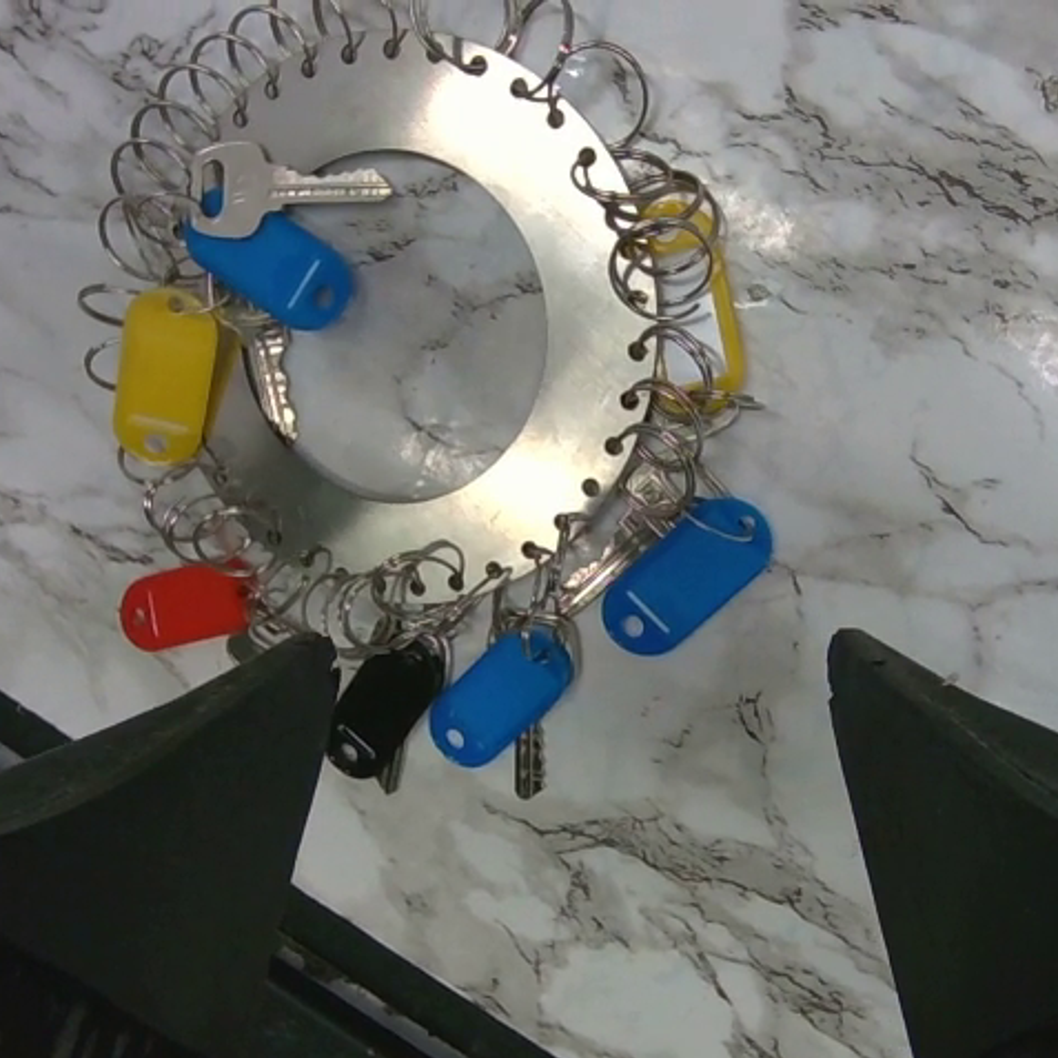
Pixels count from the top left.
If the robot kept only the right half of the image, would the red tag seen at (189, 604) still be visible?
no
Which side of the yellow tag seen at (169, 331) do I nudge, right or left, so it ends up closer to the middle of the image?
left
